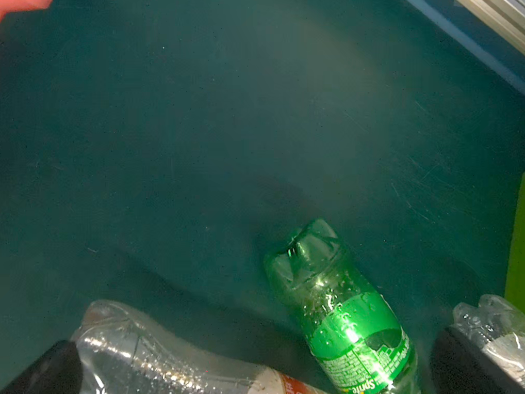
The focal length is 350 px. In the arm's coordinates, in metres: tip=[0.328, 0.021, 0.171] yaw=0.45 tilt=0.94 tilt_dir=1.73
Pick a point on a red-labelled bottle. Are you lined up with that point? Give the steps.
Red-labelled bottle: at (191, 379)
Spot straight below the gripper: (160, 327)
Offset right in the picture ≈ 0.015 m
Offset up in the picture ≈ -0.025 m
Picture right, in the arm's axes = (cos(yaw), sin(yaw)) = (cos(0.45), sin(0.45)) = (0.900, 0.435)
Picture up, in the arm's axes = (-sin(yaw), cos(yaw)) = (-0.435, 0.900)
Move = offset right · picture right + offset up · picture up = 0.015 · (0.900, 0.435) + (-0.025) · (-0.435, 0.900) = (0.024, -0.016) m
New position = tip + move = (0.328, 0.021) + (0.024, -0.016) = (0.352, 0.005) m
Distance to move = √(0.024² + (-0.016)²) = 0.029 m
Lined up (within 0.02 m)? 0.029 ≥ 0.02, so no
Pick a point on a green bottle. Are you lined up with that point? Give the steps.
Green bottle: at (346, 326)
Spot straight below the gripper: (160, 327)
Offset right in the picture ≈ 0.110 m
Offset up in the picture ≈ -0.001 m
Picture right, in the arm's axes = (cos(yaw), sin(yaw)) = (cos(0.45), sin(0.45)) = (0.900, 0.435)
Picture up, in the arm's axes = (-sin(yaw), cos(yaw)) = (-0.435, 0.900)
Move = offset right · picture right + offset up · picture up = 0.110 · (0.900, 0.435) + (-0.001) · (-0.435, 0.900) = (0.099, 0.047) m
New position = tip + move = (0.328, 0.021) + (0.099, 0.047) = (0.427, 0.068) m
Distance to move = √(0.099² + 0.047²) = 0.110 m
Lined up (within 0.02 m)? 0.110 ≥ 0.02, so no
